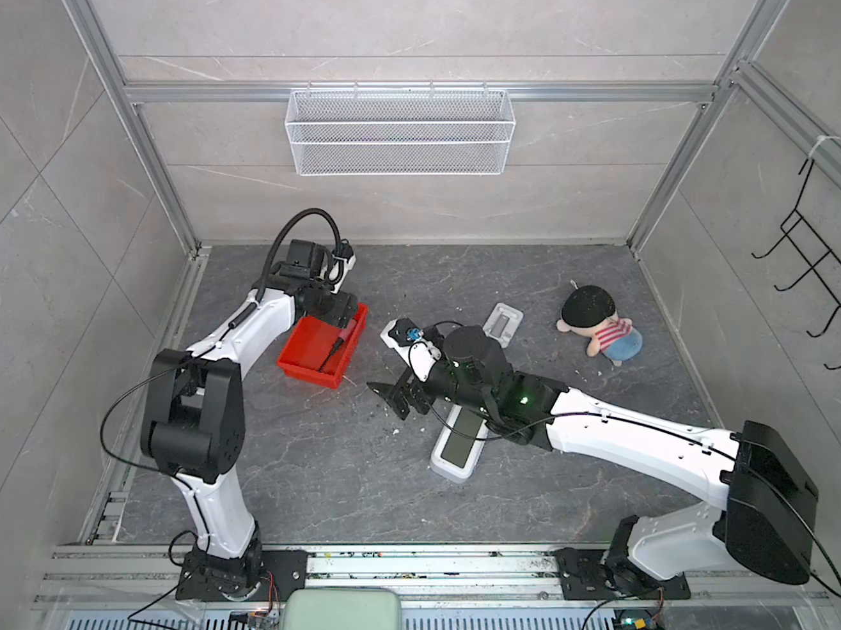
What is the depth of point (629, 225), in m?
1.25
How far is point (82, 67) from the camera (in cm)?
85.1
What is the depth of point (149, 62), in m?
0.91
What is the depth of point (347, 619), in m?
0.69
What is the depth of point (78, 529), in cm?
83.9
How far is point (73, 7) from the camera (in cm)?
80.2
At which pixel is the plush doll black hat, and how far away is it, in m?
(588, 304), 1.000 m
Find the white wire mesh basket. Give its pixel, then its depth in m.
(324, 140), 0.959 m
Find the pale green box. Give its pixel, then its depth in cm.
(307, 613), 69.0 cm
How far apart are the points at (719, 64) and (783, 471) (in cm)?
81.9
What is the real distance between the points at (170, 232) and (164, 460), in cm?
82.2
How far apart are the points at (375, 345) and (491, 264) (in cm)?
38.2
